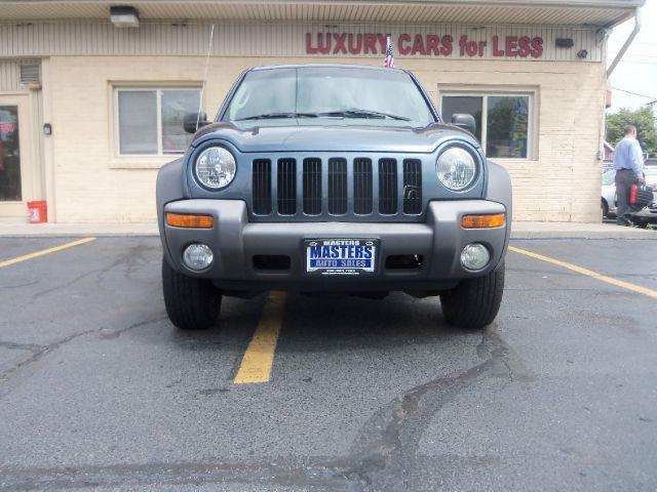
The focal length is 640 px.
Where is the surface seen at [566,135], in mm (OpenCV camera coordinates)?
(4307, -2000, 11578)

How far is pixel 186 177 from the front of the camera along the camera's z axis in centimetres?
344

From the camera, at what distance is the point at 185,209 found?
10.8 feet

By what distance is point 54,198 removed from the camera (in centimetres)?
1134

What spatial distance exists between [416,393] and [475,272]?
2.63ft

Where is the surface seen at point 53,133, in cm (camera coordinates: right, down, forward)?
(-482, -197, 1120)

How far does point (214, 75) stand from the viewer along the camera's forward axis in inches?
438

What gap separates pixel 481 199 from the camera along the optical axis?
11.3ft

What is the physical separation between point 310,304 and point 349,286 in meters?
1.38

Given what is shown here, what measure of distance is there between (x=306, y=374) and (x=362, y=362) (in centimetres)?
35

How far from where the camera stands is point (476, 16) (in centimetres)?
1080

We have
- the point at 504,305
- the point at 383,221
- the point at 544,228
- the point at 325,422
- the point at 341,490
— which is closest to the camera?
the point at 341,490

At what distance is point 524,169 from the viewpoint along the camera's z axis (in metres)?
11.6

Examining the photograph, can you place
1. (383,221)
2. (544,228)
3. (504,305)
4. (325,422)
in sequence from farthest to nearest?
1. (544,228)
2. (504,305)
3. (383,221)
4. (325,422)

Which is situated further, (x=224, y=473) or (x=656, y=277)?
(x=656, y=277)

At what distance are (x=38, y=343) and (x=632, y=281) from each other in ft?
16.4

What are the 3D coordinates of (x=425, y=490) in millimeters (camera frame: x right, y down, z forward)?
(317, 800, 2088)

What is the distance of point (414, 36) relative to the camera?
11.2 m

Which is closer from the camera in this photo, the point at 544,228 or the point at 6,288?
the point at 6,288

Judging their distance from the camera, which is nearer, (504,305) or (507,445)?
(507,445)

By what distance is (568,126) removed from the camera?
456 inches

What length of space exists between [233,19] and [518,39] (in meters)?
5.02

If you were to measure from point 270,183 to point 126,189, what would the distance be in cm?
857
